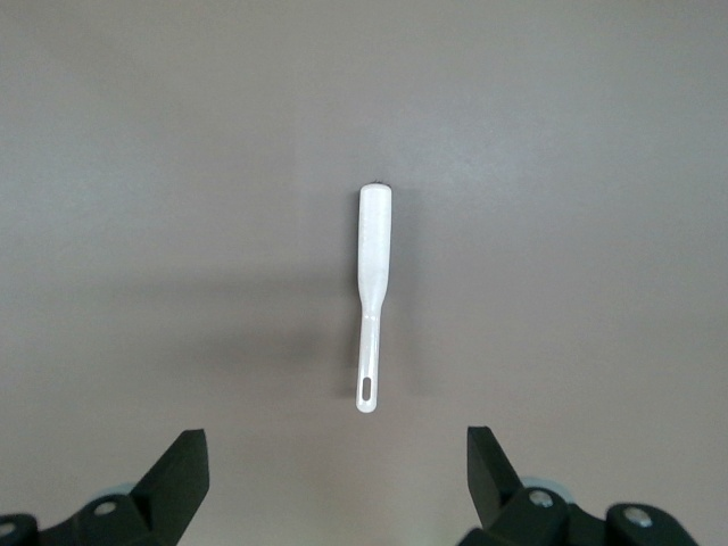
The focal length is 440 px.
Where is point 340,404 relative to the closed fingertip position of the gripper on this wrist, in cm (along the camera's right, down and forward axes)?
(-2.6, 12.4, 46.1)

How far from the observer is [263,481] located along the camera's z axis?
0.646m

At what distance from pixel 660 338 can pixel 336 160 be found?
1.648 feet

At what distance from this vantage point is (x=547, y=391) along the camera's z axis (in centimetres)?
61.3

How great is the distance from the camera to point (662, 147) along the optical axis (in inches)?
22.14

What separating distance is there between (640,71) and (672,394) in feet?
1.429

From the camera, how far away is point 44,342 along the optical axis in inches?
24.66

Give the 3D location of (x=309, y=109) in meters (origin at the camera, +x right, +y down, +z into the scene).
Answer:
(-0.074, -0.214, 0.568)

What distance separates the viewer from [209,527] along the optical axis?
65.8cm

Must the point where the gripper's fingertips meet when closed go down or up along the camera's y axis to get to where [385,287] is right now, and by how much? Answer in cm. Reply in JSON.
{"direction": "up", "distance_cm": 4.4}

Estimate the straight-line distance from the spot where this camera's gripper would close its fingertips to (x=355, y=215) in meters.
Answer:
0.445

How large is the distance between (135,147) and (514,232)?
51.7 centimetres

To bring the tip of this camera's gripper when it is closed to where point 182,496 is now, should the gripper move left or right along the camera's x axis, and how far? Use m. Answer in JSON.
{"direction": "left", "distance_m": 0.044}

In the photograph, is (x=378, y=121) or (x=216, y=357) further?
(x=216, y=357)

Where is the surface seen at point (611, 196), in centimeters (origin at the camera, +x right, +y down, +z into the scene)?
(32.1, -10.3, 57.3)

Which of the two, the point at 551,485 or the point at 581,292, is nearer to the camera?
the point at 581,292

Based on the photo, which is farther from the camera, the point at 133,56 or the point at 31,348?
the point at 31,348

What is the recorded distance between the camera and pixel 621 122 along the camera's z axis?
1.835 feet

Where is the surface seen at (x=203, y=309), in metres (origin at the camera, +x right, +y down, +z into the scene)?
(-0.228, 0.049, 0.611)

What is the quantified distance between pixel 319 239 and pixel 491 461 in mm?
490

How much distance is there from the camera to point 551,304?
0.596 metres

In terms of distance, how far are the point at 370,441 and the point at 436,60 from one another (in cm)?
52.4

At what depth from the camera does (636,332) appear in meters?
0.598

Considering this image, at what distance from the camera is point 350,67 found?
55.9cm

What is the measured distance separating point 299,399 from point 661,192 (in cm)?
56.2
